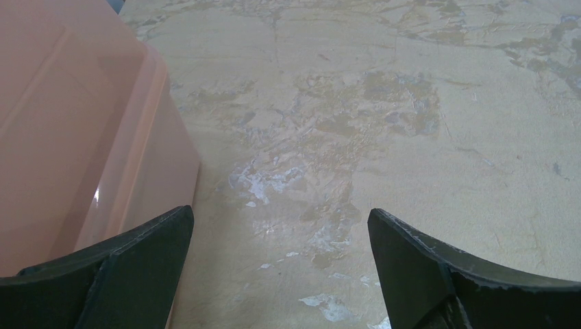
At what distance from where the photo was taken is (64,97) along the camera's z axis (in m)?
0.12

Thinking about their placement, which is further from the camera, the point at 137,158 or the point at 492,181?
the point at 492,181

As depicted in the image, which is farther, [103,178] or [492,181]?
[492,181]

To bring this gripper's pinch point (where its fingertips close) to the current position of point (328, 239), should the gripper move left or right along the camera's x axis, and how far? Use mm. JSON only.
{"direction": "right", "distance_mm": 34}

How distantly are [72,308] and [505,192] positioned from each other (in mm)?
281

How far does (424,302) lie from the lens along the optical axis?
3.39 inches

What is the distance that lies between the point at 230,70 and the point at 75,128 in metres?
0.23

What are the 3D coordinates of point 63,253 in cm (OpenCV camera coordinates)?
(-9.0, 3.4, 11.4)

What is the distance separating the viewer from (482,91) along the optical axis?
28.9 centimetres

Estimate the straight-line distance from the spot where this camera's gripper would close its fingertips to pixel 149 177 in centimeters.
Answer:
7.8

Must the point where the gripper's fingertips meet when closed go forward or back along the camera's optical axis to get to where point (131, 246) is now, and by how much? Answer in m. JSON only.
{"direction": "back", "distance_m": 0.055}

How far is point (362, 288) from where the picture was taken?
0.21m

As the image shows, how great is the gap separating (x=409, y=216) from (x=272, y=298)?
124mm

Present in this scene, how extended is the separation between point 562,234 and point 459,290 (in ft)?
0.73

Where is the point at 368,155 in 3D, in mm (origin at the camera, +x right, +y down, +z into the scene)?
(67, -9, 265)

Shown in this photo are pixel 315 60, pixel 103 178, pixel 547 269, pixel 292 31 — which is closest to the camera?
pixel 103 178

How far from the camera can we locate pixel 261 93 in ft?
1.03

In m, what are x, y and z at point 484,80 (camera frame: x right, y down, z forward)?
(0.193, -0.086, 0.296)

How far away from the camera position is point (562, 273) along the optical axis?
0.677 ft

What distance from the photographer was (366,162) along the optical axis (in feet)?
0.86

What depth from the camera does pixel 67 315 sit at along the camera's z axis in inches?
2.61

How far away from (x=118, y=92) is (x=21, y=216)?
0.242 feet

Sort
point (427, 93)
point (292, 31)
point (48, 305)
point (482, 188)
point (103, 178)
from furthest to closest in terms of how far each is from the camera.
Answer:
1. point (292, 31)
2. point (427, 93)
3. point (482, 188)
4. point (103, 178)
5. point (48, 305)

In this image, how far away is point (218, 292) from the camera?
0.22 meters

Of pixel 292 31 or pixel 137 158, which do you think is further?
pixel 292 31

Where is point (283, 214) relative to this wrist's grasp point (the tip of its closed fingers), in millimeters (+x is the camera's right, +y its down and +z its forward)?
(-1, 16, 97)

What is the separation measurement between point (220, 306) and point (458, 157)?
230mm
